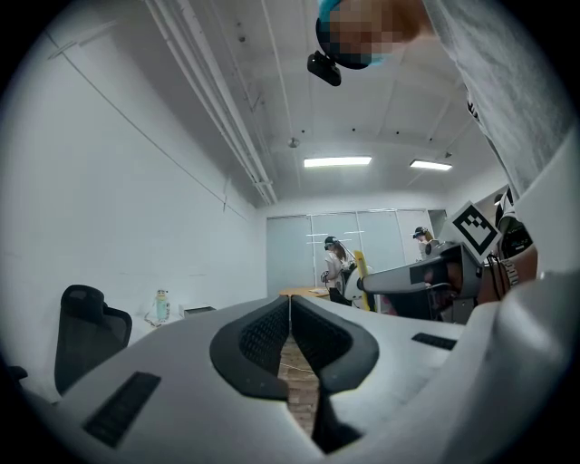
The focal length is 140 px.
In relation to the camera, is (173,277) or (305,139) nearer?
(173,277)

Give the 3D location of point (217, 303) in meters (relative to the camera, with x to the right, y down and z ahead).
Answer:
(-0.992, 1.008, 1.641)

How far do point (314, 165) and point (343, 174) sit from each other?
1584 mm

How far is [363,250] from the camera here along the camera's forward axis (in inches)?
110.92

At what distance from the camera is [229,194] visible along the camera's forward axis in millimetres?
2227

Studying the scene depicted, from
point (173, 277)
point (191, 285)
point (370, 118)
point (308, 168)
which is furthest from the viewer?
point (308, 168)

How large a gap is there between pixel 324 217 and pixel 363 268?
3098mm

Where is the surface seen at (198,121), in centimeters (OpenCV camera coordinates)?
(-121.3, -144.7, 132.2)

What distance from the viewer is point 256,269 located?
2981 millimetres

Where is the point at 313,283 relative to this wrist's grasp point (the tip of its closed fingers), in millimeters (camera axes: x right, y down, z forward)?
(496, 1074, 2686)

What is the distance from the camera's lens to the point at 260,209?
3.43 meters

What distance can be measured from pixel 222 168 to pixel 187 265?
5.309 ft

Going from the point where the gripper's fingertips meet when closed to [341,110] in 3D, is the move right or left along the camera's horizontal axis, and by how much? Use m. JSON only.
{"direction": "right", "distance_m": 0.961}

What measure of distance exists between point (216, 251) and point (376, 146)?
374.9 centimetres

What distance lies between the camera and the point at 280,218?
10.855ft

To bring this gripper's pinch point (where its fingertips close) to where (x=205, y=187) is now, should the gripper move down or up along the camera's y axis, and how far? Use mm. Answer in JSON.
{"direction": "up", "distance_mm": 618}

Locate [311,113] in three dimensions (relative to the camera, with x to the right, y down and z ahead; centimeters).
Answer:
(41.2, -222.0, 210.8)

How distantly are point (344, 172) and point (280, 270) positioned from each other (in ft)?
9.83

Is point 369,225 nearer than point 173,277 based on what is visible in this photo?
No

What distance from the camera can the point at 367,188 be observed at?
3204 millimetres

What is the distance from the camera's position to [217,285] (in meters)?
1.70

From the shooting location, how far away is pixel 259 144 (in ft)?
8.05

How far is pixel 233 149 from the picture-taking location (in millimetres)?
1644

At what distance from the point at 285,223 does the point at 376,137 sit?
290.4 cm

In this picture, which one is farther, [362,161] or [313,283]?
[313,283]

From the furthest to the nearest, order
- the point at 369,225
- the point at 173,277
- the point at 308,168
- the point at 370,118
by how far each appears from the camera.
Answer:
the point at 308,168 → the point at 369,225 → the point at 370,118 → the point at 173,277

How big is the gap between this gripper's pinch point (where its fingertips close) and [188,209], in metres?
1.64
